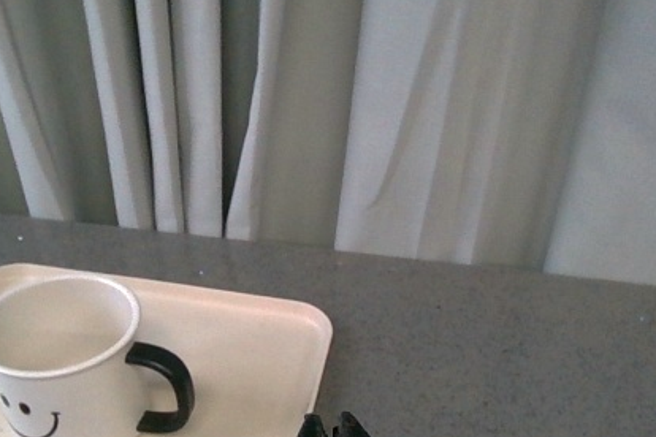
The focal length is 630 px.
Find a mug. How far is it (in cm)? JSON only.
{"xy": [59, 350], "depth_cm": 41.8}
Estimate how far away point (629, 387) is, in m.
0.45
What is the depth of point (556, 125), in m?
0.51
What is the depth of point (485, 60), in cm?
45.7
